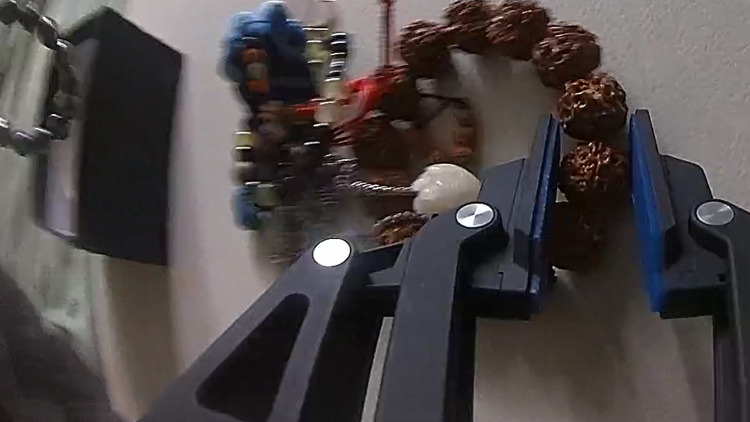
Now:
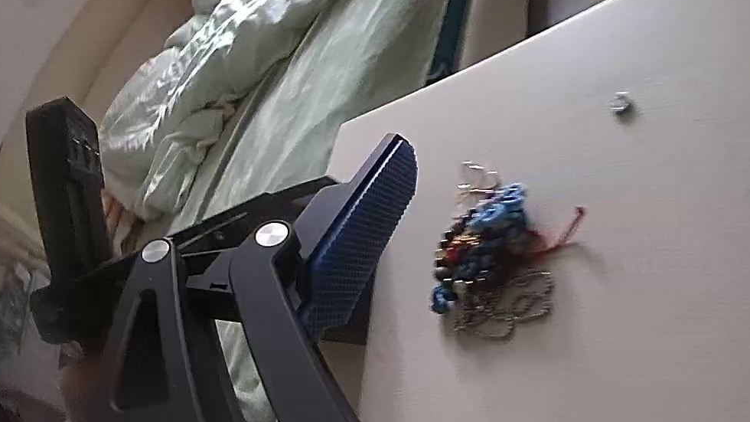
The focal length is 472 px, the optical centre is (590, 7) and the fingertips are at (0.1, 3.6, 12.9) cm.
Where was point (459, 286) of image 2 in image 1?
[267, 192]
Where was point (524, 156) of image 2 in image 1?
out of view
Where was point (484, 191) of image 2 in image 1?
[313, 29]
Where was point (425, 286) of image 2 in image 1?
[223, 189]
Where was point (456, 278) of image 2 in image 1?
[261, 175]
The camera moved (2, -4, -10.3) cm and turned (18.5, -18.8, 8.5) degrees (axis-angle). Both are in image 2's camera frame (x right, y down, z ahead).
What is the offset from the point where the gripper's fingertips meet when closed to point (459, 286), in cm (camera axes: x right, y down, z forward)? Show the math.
Match in image 1: (267, 192)
Lens distortion: too large to triangulate
Depth: about 22.4 cm
Right of the camera: about -7.3 cm
Down from the camera: about 15.6 cm
From the fingertips = (right, down, depth) - fingertips = (-7.3, 15.6, 22.4) - (0.1, 3.6, 12.9) = (-7.4, 12.0, 9.5) cm
Would closing now pinch that exact spot? no
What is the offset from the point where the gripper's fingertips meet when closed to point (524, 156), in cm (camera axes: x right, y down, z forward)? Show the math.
Match in image 1: out of view, so can't triangulate
Depth: about 29.2 cm
Right of the camera: about -4.2 cm
Down from the camera: about 9.6 cm
From the fingertips = (right, down, depth) - fingertips = (-4.2, 9.6, 29.2) - (0.1, 3.6, 12.9) = (-4.3, 6.0, 16.3) cm
Would closing now pinch that exact spot? no
